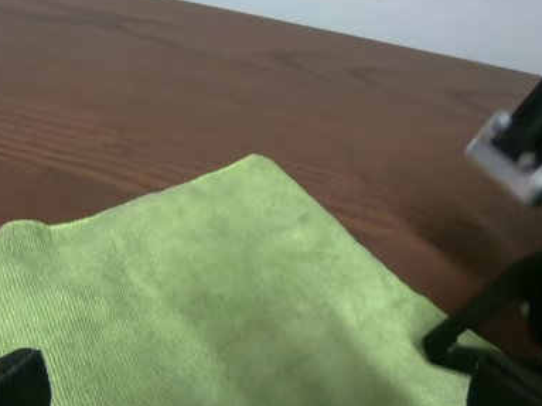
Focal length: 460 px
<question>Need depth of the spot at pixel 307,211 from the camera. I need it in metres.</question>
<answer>0.323 m or so.</answer>
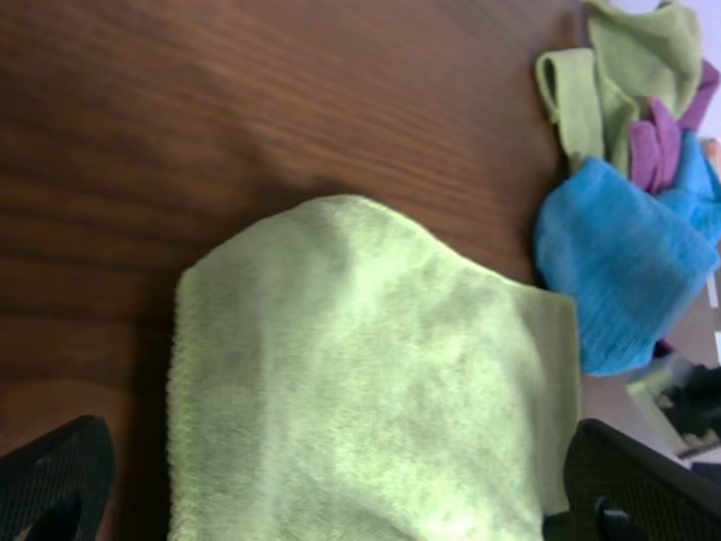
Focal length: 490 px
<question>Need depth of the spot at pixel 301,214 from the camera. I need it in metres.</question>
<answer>0.169 m or so.</answer>
